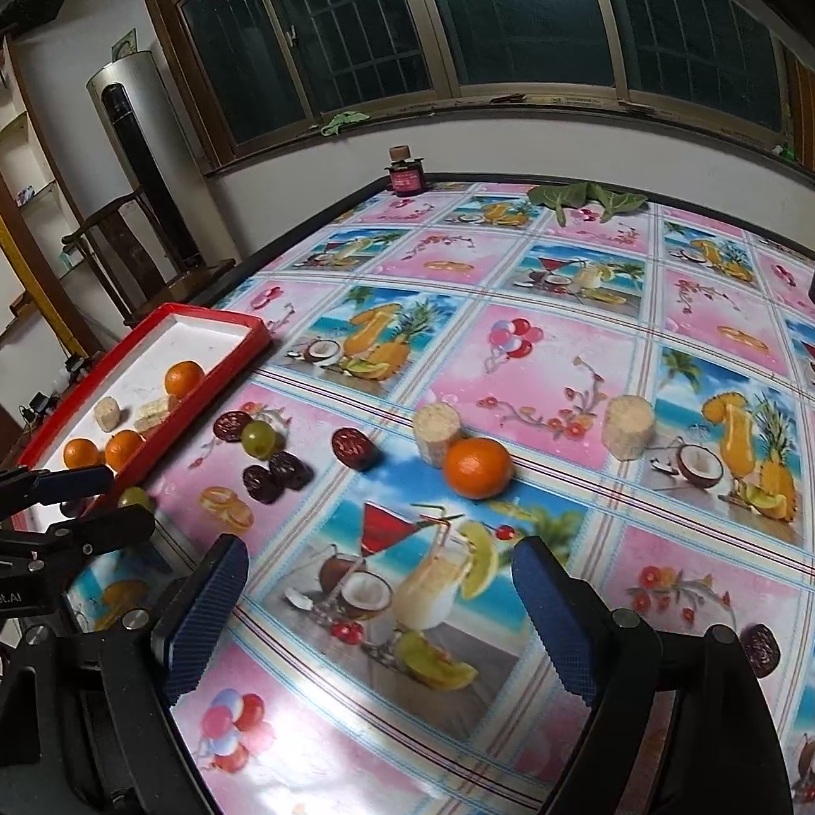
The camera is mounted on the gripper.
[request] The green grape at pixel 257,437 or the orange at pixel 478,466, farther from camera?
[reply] The green grape
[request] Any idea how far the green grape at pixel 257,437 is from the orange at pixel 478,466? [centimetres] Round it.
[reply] 14 cm
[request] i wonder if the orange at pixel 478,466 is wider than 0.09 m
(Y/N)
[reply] N
